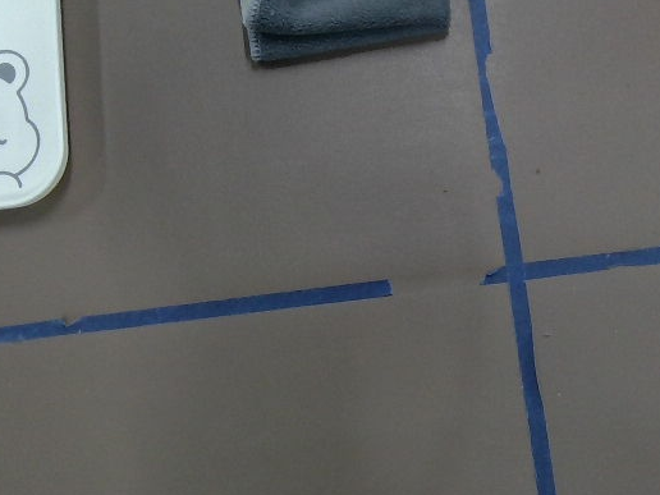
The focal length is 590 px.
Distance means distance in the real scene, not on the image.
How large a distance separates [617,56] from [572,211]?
98 millimetres

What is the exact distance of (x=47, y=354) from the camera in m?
0.359

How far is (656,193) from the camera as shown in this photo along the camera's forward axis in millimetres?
334

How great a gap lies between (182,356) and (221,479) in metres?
0.074

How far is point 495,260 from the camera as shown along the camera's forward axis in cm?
33.9

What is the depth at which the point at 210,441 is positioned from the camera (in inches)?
13.50

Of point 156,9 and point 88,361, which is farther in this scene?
point 156,9

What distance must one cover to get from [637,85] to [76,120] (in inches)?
13.43

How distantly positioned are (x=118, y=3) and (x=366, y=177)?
0.641ft

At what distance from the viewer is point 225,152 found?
363 millimetres

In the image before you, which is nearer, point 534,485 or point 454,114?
point 534,485

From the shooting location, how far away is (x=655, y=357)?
1.061 feet

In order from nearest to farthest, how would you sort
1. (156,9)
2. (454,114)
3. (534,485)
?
(534,485), (454,114), (156,9)

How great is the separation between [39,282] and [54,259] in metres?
0.017

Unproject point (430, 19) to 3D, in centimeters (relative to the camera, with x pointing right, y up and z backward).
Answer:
(6.0, 13.6, -35.1)

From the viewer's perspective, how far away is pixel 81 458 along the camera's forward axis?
34.9cm

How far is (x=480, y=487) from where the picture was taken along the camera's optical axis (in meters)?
0.324

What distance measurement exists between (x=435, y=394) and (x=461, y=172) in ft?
0.427

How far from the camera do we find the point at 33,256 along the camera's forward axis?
367 millimetres

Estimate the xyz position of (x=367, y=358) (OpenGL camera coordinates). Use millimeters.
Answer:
(22, -64, -339)

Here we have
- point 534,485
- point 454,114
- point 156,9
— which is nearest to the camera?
point 534,485

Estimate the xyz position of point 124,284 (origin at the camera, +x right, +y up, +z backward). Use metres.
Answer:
(-0.123, -0.022, -0.359)

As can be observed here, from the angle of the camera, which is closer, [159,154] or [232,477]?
[232,477]
